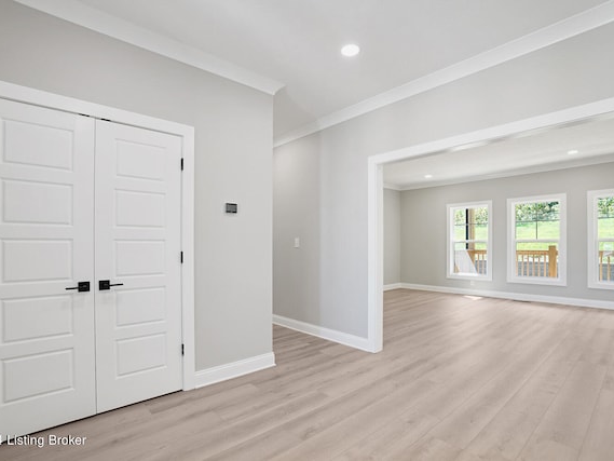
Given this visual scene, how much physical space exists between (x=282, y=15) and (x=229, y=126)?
1094mm

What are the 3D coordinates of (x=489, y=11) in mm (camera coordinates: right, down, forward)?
(1324, -1589, 2395)

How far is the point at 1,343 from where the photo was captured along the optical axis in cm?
209

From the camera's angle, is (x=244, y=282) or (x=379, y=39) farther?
(x=244, y=282)

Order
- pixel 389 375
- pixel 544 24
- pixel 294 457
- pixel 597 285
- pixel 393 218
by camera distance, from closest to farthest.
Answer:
pixel 294 457 < pixel 544 24 < pixel 389 375 < pixel 597 285 < pixel 393 218

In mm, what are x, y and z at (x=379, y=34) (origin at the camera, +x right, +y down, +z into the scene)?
(588, -1595, 2679)

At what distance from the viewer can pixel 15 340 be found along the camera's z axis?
2.13m

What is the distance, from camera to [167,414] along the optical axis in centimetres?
244

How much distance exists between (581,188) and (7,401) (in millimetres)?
8716

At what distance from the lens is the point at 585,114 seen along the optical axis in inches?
95.3

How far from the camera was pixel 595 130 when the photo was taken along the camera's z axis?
4686 millimetres

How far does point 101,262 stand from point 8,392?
37.3 inches

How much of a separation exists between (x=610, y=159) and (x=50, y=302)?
28.1ft

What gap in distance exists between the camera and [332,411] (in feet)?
8.09

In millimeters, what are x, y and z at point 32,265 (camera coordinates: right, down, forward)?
(-1826, 230, 2195)

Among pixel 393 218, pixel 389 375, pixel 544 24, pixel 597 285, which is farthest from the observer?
pixel 393 218

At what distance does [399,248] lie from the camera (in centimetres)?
929

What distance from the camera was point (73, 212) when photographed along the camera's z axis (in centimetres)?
234

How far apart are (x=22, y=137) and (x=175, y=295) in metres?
1.52

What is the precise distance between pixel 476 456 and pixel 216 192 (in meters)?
2.75

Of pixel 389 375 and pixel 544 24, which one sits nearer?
pixel 544 24

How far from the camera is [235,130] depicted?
3.22m

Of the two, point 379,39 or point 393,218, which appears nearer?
point 379,39
